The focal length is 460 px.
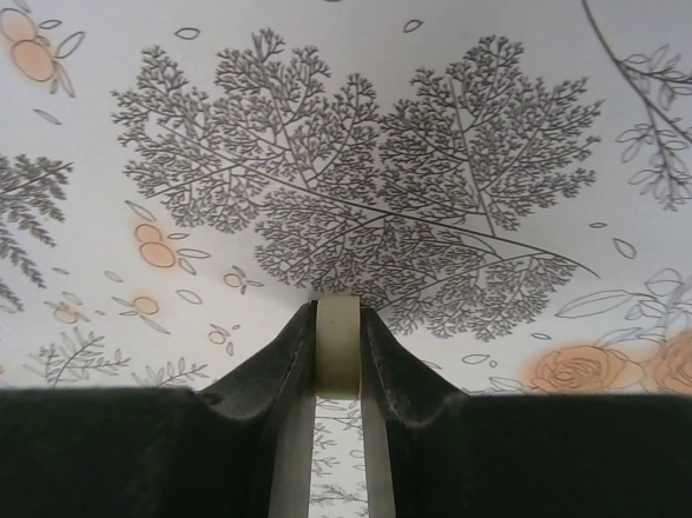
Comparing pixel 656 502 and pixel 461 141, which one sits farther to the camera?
pixel 461 141

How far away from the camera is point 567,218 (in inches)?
4.78

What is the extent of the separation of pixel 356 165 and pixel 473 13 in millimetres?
43

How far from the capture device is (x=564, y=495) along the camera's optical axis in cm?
3.1

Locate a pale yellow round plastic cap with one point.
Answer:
[338, 362]

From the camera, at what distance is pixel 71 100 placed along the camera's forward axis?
0.117m

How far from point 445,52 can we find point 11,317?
174 millimetres

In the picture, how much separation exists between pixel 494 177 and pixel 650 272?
0.054m

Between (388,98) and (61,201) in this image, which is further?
(61,201)

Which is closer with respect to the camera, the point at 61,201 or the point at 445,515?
the point at 445,515

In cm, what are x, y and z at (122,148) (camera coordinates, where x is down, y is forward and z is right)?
(-3.0, 12.3, -6.0)

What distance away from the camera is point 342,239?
133 mm

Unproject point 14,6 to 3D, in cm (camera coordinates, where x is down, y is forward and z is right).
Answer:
(-5.8, 10.5, -7.6)

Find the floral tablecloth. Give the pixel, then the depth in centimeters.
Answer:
(353, 130), 11.4 centimeters

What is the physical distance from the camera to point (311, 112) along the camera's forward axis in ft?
0.367

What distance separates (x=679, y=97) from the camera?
0.101 m

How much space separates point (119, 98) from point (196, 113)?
0.78 inches

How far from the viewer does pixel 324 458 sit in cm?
20.2

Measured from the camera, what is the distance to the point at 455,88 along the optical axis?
0.346ft
